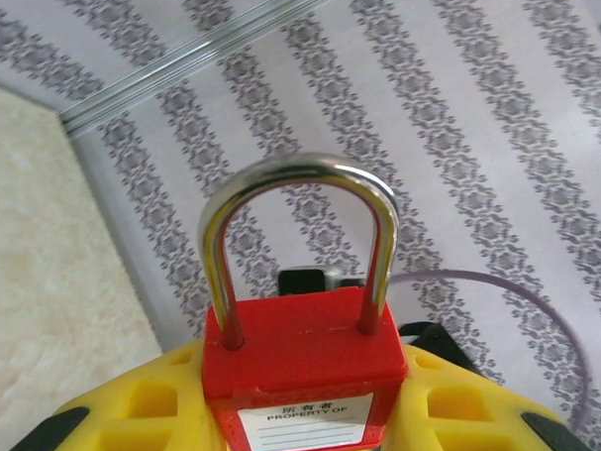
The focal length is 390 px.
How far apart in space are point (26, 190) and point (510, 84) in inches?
31.45

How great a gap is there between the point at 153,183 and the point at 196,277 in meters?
0.196

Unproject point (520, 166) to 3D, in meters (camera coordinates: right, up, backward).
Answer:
(0.390, 0.106, -0.688)

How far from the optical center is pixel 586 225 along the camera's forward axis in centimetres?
67.6

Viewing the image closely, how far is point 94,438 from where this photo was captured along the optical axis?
57mm

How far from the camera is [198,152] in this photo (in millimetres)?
739

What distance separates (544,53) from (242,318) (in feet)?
2.700

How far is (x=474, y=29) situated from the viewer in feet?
2.298

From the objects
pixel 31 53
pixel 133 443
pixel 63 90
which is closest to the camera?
pixel 133 443

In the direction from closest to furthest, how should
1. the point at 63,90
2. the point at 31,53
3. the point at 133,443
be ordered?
the point at 133,443, the point at 31,53, the point at 63,90

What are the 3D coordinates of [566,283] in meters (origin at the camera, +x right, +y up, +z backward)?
(0.467, -0.102, -0.677)

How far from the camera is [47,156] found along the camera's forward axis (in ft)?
2.021

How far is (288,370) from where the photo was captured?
7.1cm

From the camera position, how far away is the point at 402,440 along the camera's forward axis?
6.0 cm

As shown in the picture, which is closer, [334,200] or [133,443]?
[133,443]

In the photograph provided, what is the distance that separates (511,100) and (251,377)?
772mm

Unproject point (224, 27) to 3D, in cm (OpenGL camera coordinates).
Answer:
(-14.0, 36.3, -70.9)

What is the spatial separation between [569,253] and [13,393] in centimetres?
82.1

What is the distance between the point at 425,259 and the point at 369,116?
0.911 ft

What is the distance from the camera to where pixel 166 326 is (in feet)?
2.371

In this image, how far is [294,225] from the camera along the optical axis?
72.0 cm

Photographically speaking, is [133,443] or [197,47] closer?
[133,443]

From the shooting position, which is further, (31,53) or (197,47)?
(197,47)
